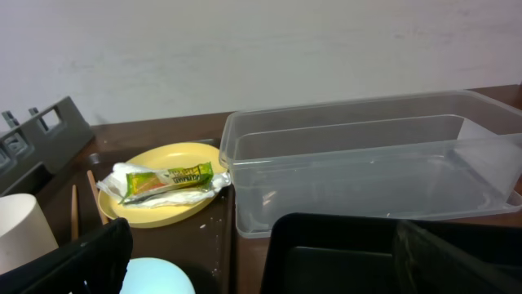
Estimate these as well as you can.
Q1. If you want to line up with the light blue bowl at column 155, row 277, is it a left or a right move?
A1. left

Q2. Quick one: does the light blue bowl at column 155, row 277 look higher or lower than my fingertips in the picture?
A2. lower

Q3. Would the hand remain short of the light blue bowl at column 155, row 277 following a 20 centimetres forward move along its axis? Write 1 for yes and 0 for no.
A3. 0

